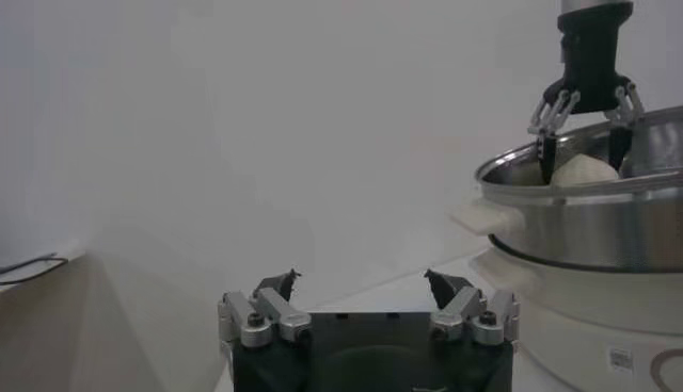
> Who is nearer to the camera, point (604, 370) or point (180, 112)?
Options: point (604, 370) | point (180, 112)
point (604, 370)
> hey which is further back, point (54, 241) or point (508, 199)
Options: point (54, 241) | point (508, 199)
point (54, 241)
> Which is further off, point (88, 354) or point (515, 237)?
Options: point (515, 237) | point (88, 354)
point (88, 354)
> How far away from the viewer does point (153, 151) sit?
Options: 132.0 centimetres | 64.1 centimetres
64.1 centimetres
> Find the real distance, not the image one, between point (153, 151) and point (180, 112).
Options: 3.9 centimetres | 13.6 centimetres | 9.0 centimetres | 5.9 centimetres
9.0 centimetres
